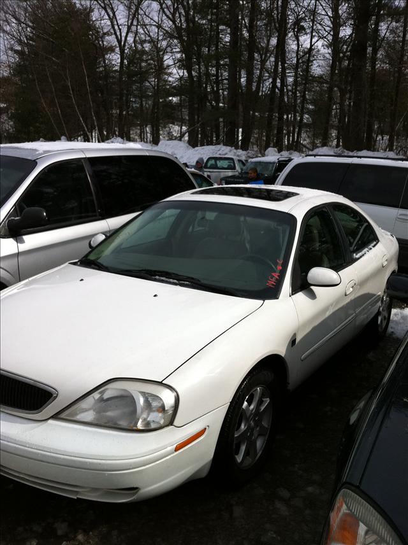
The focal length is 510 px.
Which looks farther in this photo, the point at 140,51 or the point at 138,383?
the point at 140,51

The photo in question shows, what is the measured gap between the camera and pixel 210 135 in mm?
42406

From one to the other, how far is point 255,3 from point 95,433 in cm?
3397

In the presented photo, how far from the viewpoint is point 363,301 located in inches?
168

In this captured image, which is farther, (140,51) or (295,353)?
(140,51)

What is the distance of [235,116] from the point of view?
3159 centimetres

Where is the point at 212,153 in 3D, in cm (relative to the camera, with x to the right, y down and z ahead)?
(52, -721, 3081)

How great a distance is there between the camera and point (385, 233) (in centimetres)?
522

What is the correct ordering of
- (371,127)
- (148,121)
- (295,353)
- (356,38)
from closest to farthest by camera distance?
(295,353), (356,38), (371,127), (148,121)

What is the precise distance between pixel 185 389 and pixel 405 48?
1250 inches

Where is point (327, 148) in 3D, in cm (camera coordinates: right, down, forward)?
(707, -711, 2897)

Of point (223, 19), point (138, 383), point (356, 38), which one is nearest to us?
point (138, 383)

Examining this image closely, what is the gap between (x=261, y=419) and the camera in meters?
2.94

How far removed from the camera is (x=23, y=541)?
242 centimetres

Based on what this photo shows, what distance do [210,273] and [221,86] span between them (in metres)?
37.4

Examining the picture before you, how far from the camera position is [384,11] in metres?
21.2

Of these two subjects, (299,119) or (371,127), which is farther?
(299,119)

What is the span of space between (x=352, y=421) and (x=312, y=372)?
1.25m

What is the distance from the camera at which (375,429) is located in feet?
6.48

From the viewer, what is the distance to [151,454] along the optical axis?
2.18 meters

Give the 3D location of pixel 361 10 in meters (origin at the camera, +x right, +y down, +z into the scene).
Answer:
(5.86, -9.79, 18.95)

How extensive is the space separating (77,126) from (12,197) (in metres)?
34.7

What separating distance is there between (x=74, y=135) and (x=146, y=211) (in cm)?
3651
